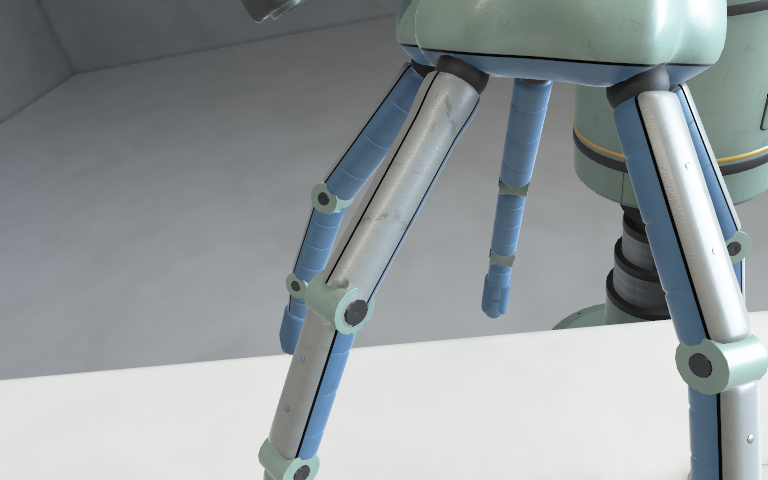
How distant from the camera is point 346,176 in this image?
0.217m

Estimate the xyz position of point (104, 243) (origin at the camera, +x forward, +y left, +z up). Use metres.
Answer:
(2.590, 1.339, -0.017)

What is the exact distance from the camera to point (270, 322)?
6.239 feet

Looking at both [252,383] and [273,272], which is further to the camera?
[273,272]

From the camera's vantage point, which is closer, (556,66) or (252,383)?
(556,66)

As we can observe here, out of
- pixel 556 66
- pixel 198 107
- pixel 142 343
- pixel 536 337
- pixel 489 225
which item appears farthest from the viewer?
pixel 198 107

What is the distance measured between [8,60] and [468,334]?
5.129 metres

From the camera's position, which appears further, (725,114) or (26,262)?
(26,262)

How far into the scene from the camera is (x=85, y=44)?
5.455 meters

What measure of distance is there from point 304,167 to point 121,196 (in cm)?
104.9

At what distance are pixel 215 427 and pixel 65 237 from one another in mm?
2568

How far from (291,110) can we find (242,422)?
321.4cm

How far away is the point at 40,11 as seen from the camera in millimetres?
5263

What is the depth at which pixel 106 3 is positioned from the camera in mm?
5210

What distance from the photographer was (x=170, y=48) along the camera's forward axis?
5432mm

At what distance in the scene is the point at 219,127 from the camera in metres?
3.579

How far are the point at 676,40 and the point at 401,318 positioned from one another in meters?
1.691

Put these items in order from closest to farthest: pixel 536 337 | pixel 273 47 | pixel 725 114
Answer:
pixel 536 337 → pixel 725 114 → pixel 273 47

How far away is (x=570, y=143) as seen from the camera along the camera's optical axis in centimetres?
253.2

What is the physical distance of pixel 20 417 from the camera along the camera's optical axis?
65.3cm

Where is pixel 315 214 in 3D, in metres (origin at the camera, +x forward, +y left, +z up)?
(0.232, 0.029, 0.011)

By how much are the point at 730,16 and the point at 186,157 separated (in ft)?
10.191

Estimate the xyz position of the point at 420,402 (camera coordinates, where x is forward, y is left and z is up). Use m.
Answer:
(0.562, -0.038, -0.169)
